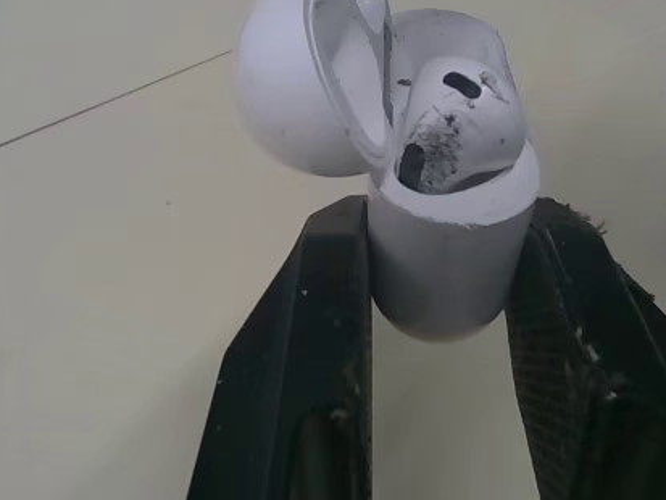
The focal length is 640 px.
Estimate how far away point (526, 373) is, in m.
0.075
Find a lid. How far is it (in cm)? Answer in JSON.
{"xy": [315, 104], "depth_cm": 6.4}
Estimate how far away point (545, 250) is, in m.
0.073
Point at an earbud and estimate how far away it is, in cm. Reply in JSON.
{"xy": [462, 136], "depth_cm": 7.0}
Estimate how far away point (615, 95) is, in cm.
28.9
